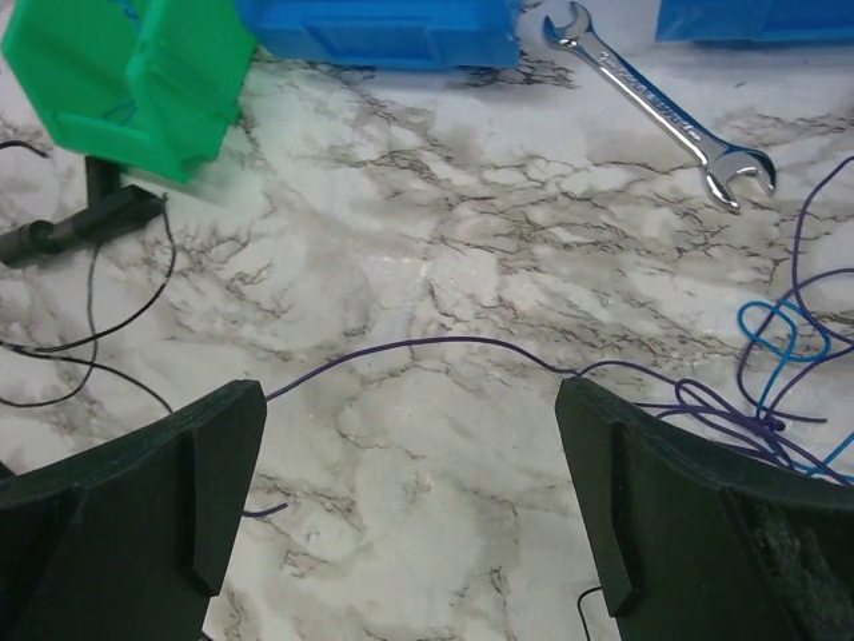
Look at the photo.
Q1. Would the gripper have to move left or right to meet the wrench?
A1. right

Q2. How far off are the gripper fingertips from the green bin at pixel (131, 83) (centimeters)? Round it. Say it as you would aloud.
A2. twenty-five centimetres

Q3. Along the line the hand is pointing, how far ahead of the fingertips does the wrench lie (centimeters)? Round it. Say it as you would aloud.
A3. fourteen centimetres

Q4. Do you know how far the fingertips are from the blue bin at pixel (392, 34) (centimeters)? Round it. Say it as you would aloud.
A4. twenty-one centimetres

